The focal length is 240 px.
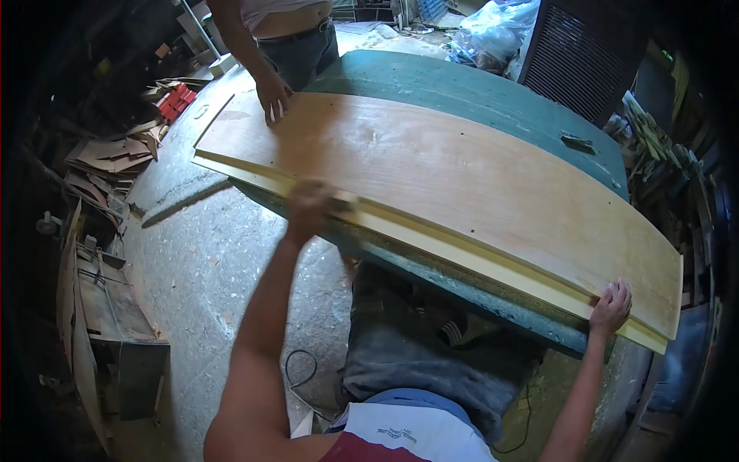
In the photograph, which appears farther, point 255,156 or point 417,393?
point 255,156

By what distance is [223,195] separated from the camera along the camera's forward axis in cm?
152.1

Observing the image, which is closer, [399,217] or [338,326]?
[399,217]

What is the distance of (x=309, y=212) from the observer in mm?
470

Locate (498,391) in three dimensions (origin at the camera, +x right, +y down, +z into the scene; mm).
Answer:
(309, 354, 419)

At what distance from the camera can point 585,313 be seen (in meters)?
0.33

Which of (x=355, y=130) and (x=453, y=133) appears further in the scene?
(x=355, y=130)

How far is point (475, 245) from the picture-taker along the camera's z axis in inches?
16.42

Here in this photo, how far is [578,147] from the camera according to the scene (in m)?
0.49

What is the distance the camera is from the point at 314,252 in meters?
1.23

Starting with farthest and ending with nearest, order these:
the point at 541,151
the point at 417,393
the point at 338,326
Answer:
the point at 338,326
the point at 541,151
the point at 417,393

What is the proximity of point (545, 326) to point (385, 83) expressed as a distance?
0.84m

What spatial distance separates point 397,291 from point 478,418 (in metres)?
0.37

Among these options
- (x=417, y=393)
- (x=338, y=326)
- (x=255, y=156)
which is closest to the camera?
(x=417, y=393)

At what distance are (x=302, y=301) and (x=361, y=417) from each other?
0.97 metres

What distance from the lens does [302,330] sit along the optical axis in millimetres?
1115

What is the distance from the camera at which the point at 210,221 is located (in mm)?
1475

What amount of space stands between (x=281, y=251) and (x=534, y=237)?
0.50 meters

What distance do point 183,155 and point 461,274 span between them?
2668mm

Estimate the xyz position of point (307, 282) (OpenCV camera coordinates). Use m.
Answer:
(-0.317, 0.206, 1.183)

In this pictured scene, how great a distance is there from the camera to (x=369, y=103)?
57.1cm

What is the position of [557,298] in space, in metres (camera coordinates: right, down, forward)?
(0.396, 0.118, 0.368)

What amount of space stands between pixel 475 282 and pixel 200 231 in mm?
1834
